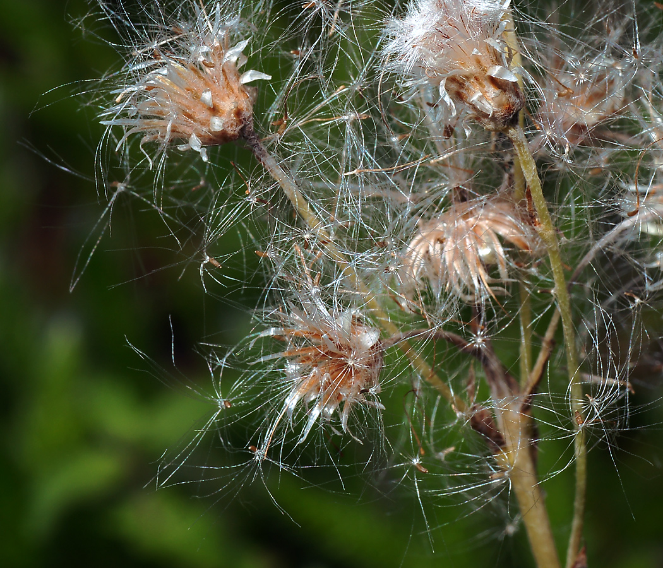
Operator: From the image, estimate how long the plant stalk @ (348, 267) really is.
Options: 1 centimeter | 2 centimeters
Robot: 2 centimeters
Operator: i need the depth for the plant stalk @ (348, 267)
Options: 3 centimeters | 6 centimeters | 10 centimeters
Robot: 6 centimeters
